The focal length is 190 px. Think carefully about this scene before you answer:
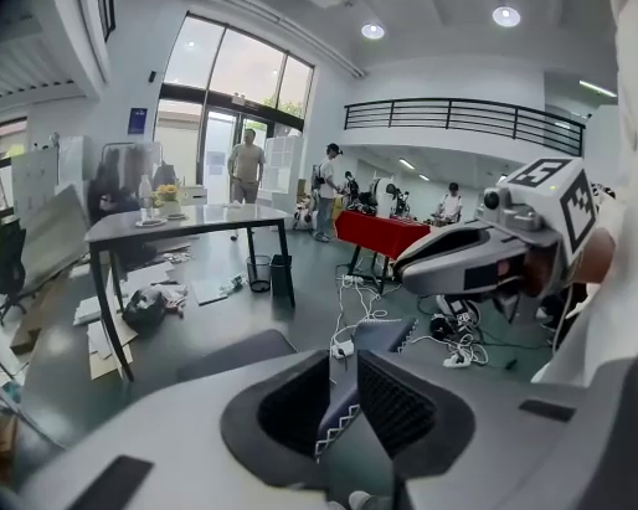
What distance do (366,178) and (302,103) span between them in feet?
11.349

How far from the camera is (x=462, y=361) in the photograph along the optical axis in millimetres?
952

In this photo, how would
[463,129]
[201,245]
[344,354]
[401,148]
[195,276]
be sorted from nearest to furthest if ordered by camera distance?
[344,354] → [195,276] → [201,245] → [463,129] → [401,148]

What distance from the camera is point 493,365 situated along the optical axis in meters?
0.908

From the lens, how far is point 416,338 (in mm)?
1240

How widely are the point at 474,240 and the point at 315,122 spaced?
5.668 metres

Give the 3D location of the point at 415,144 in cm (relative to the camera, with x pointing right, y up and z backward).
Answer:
(224.8, 271.4, -376.3)

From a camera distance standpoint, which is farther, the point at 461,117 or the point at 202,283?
the point at 461,117

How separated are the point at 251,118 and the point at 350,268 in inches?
166.02

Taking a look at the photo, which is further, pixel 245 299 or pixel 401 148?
pixel 401 148

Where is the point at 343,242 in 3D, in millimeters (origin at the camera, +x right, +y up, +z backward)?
(460, 239, -3540)

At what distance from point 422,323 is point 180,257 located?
276.5 cm

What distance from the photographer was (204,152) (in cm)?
338.4

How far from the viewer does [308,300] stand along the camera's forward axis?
1.618 m

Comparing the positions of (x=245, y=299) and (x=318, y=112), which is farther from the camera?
(x=318, y=112)

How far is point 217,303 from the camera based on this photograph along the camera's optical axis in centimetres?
142.8

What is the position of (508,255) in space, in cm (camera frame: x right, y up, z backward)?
(13.3, 0.1, -9.3)

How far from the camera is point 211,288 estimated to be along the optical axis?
1596mm

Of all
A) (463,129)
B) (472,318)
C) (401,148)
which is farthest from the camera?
(401,148)

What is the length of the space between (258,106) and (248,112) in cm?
30.2

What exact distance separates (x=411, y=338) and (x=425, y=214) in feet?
20.996

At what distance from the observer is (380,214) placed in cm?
172.8

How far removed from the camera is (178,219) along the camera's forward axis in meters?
0.875
